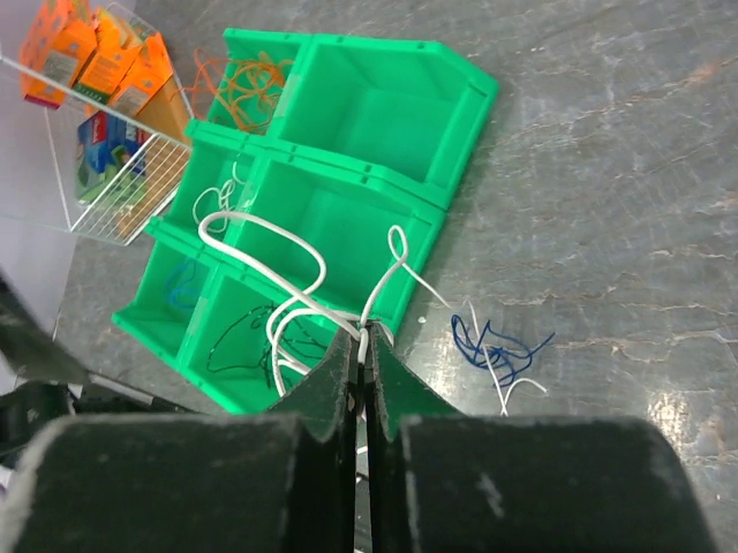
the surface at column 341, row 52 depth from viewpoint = 0.432 m
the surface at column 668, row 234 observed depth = 0.331 m
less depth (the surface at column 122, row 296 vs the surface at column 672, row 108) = the surface at column 672, row 108
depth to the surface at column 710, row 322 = 0.310 m
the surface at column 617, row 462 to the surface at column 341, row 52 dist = 0.463 m
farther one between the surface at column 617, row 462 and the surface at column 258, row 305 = the surface at column 258, row 305
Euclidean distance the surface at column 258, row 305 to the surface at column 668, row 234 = 0.378 m
